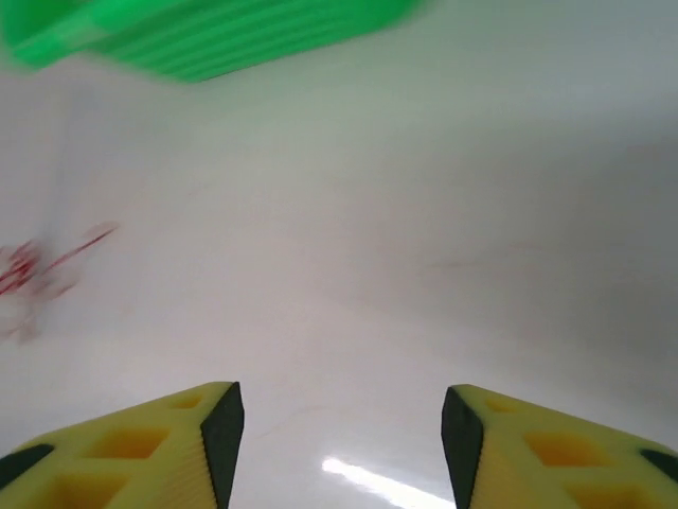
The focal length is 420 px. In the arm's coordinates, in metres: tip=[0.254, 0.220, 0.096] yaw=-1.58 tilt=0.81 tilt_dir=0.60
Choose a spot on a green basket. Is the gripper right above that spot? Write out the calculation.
Green basket: at (182, 39)
Spot straight below the gripper: (453, 370)
Error right in the picture ≈ -0.100 m
Error up in the picture ≈ 0.146 m
Picture right, in the arm's axes = (cos(yaw), sin(yaw)) = (cos(-1.58), sin(-1.58)) = (-0.009, -1.000)
Picture up, in the arm's axes = (-sin(yaw), cos(yaw)) = (1.000, -0.009)
Move = error right * picture right + error up * picture up = -0.100 * (-0.009, -1.000) + 0.146 * (1.000, -0.009) = (0.147, 0.099) m
Target = tip + move = (0.254, 0.220) + (0.147, 0.099) = (0.401, 0.319) m
Distance to move = sqrt(0.147^2 + 0.099^2) = 0.177 m
Lined up (within 0.02 m)? 0.177 >= 0.02, so no
